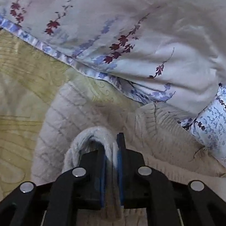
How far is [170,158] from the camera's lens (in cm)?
24.2

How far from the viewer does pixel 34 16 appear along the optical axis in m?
0.118

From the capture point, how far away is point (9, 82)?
125mm

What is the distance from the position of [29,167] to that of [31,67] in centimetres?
9.5

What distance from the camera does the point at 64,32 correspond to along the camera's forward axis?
13.5 cm

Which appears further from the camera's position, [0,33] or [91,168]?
[0,33]

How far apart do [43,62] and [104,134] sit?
10.6cm

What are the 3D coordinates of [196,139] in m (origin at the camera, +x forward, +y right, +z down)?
(0.308, 0.165, 0.055)

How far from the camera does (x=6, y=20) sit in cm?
12.7

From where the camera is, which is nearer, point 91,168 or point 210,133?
point 91,168

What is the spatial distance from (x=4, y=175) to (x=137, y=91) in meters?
0.186

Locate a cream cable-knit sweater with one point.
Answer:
(58, 127)

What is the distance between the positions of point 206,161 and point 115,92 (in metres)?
0.287

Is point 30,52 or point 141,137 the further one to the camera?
point 141,137

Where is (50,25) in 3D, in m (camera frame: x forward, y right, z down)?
(0.128, -0.055, -0.076)

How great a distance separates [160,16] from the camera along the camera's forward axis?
133mm

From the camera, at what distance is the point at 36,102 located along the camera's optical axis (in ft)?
0.456

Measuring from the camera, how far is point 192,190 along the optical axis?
6.5cm
